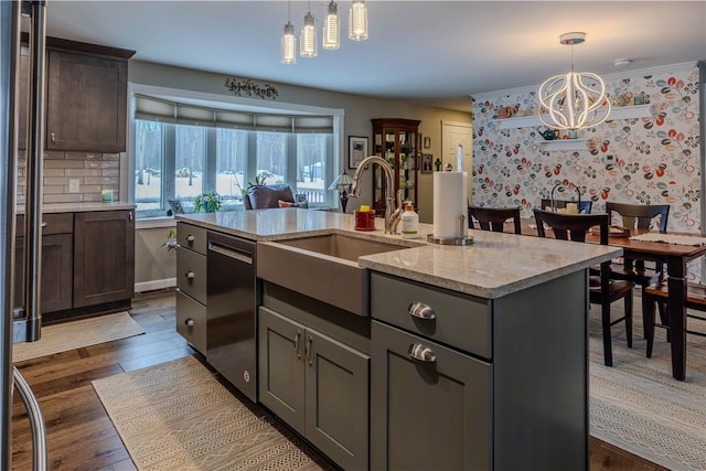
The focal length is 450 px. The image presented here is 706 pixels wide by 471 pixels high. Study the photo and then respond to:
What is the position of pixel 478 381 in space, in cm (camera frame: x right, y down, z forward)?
(33, 38, 119)

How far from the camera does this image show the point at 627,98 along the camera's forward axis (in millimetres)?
4863

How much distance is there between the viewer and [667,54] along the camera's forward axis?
4145 mm

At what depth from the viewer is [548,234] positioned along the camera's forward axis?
11.6ft

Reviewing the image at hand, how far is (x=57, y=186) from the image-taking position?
405 cm

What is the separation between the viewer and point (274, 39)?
373cm

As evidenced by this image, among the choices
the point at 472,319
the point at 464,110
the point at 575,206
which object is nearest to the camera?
the point at 472,319

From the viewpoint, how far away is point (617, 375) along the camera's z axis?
2.67m

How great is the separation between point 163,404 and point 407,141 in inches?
203

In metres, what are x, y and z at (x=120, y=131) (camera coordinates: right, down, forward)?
(-2.08, -0.93, 4.04)

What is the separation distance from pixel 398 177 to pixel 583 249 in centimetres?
492

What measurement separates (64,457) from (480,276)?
188cm

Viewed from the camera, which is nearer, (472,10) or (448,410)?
(448,410)

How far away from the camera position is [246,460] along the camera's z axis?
6.20 feet

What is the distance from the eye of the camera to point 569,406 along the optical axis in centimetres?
152

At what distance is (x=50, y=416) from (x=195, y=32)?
9.32ft

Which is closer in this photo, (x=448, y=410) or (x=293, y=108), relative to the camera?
(x=448, y=410)

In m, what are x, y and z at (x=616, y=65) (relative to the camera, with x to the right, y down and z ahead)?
(2.65, -1.71, 4.55)

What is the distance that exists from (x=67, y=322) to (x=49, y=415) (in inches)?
64.4

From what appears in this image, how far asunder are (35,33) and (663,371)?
331 cm

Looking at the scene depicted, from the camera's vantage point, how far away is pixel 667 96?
15.1ft

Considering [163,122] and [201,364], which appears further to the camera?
[163,122]

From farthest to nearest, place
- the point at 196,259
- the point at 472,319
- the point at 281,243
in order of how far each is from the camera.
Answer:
the point at 196,259 → the point at 281,243 → the point at 472,319
